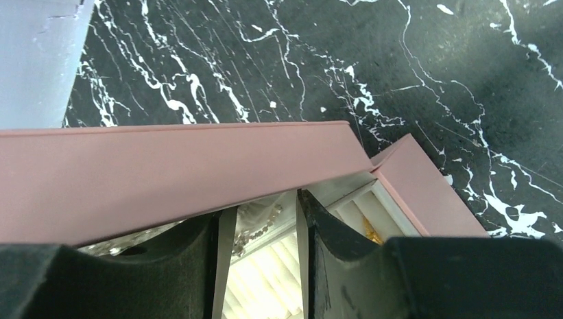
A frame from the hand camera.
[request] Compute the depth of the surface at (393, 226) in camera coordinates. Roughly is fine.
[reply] 16 centimeters
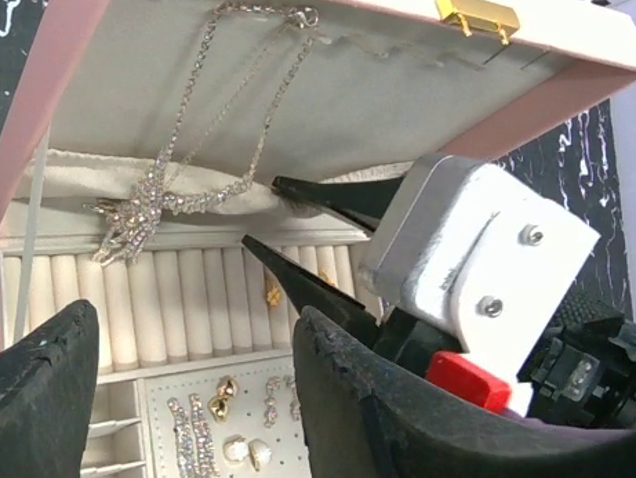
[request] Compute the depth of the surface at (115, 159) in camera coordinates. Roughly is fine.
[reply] 24 centimeters
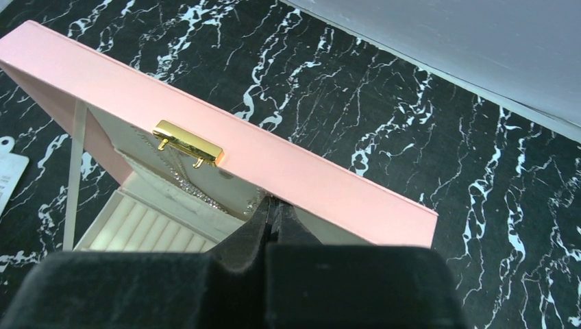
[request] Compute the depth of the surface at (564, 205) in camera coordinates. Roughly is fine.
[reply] 38 centimeters
